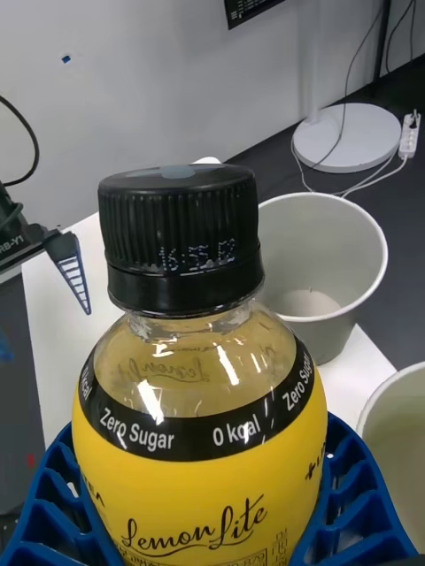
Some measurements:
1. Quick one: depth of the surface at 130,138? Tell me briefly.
The surface at 130,138 sits about 1.76 m away.
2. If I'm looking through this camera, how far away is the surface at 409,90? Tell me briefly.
2.13 m.
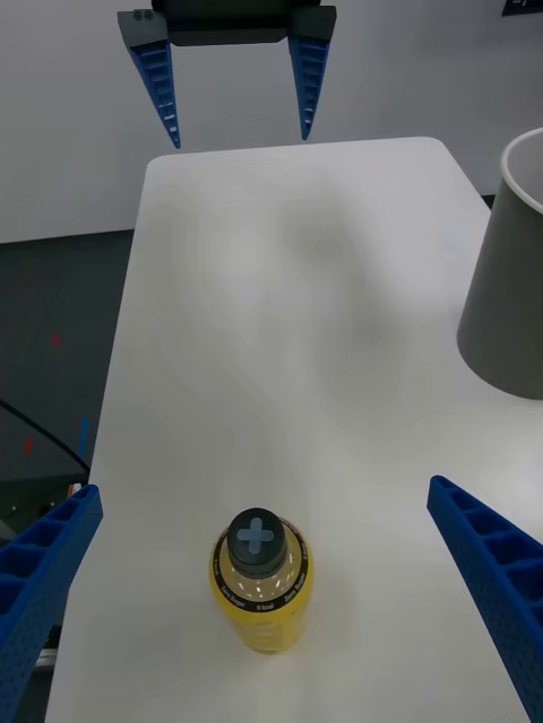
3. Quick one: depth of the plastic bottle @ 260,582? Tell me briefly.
The plastic bottle @ 260,582 sits about 0.24 m away.
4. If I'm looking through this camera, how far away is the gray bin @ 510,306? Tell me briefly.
0.44 m.
